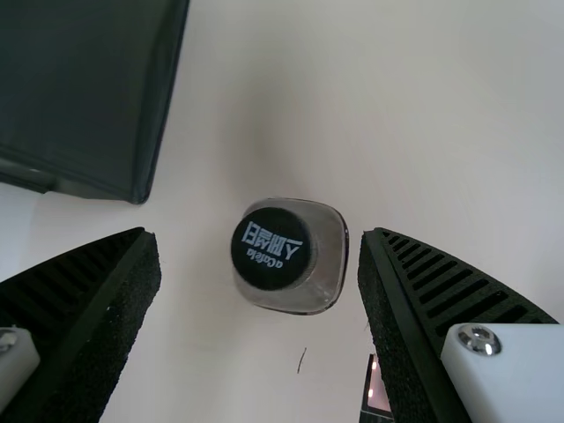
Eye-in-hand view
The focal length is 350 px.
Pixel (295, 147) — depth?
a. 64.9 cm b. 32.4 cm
b
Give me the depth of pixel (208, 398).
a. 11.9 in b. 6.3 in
a
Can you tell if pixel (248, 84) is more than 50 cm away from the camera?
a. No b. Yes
a
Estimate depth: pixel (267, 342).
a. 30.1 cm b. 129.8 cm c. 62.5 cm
a
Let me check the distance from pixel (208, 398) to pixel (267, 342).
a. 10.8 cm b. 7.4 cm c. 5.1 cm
b
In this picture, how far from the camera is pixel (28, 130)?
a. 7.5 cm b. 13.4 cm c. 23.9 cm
c
